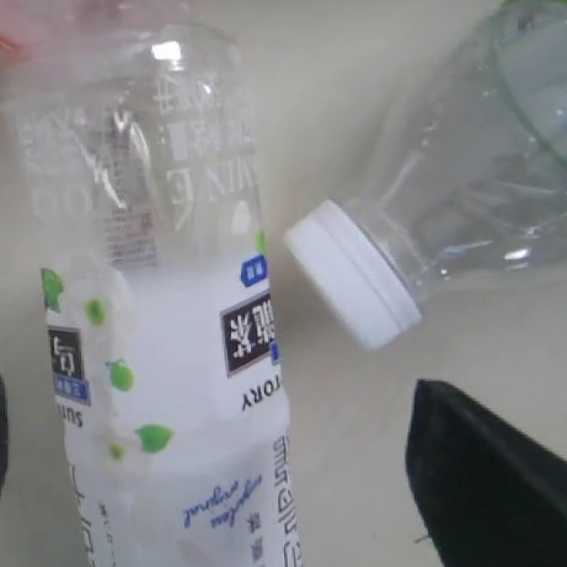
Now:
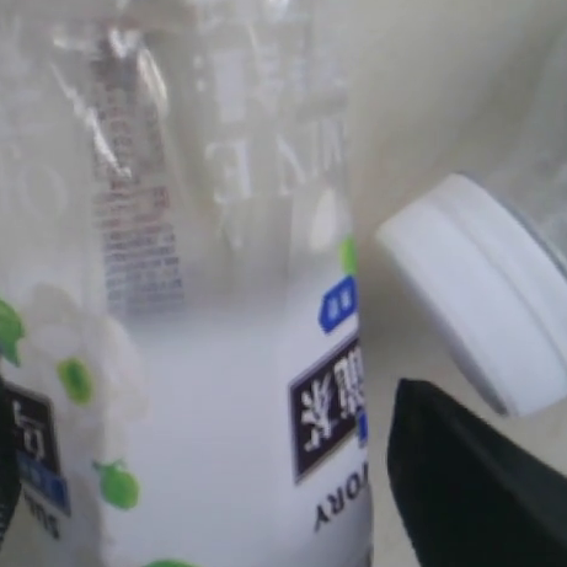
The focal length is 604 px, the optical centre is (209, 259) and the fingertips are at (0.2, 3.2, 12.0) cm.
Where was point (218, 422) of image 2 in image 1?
[178, 334]
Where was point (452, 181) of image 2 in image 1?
[324, 204]
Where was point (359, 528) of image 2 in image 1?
[274, 416]
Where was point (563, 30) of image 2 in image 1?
[392, 105]
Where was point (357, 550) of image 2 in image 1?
[273, 431]
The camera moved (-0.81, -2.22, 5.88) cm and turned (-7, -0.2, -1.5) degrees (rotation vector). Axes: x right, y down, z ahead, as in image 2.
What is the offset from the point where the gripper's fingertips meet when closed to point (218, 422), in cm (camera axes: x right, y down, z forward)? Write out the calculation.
In image 1: (178, 334)
Lens distortion: small
Without the rotation = (178, 334) rotated by (7, 0.2, 1.5) degrees = (179, 259)
Disparity in y = 259 - 422 = -163 px
Pixels from centre = 259 - 259 = 0 px
Depth = (focal length * move down - pixels from centre * move ahead) / disparity = (604 * (-2.22) - 0 * 5.88) / (-163) = (-1340.88 - 0) / (-163) = -1340.88 / (-163) = 8.2 cm
Right of the camera = (x - centre x) * depth / focal length = (218 - 209) * 8.2 / 604 = 0.1 cm
Down from the camera = (y - centre y) * depth / focal length = (422 - 259) * 8.2 / 604 = 2.2 cm
From the fingertips = (right, down, depth) - fingertips = (0.1, 2.2, 8.2) - (0.2, 3.2, 12.0) = (-0.1, -1.0, -3.8) cm
Between the fingers? no
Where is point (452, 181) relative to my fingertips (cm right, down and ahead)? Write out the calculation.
In image 1: (324, 204)
Lens distortion: small
Without the rotation = (324, 204) rotated by (7, 0.2, 1.5) degrees = (331, 131)
Disparity in x = 331 - 452 = -121 px
Pixels from centre = 331 - 209 = 122 px
Depth = (focal length * move right - pixels from centre * move ahead) / disparity = (604 * (-0.81) - 122 * 5.88) / (-121) = (-489.24 - 717.36) / (-121) = -1206.6 / (-121) = 10.0 cm
Right of the camera = (x - centre x) * depth / focal length = (452 - 209) * 10.0 / 604 = 4.0 cm
Down from the camera = (y - centre y) * depth / focal length = (181 - 259) * 10.0 / 604 = -1.3 cm
From the fingertips = (right, down, depth) - fingertips = (4.0, -1.3, 10.0) - (0.2, 3.2, 12.0) = (3.8, -4.5, -2.0) cm
Between the fingers? no
